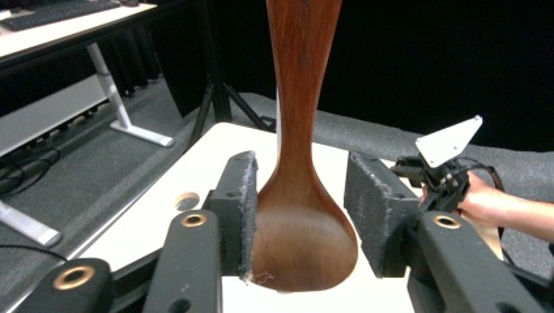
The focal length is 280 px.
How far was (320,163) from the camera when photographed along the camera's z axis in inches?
23.52

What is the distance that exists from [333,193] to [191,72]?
1.388m

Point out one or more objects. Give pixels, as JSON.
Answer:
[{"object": "spoon", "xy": [303, 196]}]

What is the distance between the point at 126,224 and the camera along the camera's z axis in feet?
1.596

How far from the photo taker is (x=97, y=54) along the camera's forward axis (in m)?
1.499

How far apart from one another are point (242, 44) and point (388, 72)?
78.9 centimetres

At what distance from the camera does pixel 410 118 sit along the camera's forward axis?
4.532 feet

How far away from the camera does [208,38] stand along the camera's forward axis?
1221 millimetres

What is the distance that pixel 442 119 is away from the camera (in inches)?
52.06

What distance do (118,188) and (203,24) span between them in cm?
92.4

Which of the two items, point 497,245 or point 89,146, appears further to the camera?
point 89,146

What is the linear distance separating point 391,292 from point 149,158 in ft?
5.041

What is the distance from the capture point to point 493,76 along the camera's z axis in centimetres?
112.8

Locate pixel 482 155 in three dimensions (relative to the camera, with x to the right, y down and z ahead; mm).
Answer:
(1019, -4, 1395)

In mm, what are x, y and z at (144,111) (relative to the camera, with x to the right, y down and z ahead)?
(-941, -321, 2002)

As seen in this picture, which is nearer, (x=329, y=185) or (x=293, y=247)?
(x=293, y=247)

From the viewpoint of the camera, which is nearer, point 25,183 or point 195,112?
point 25,183

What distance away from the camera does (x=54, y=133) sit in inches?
71.51
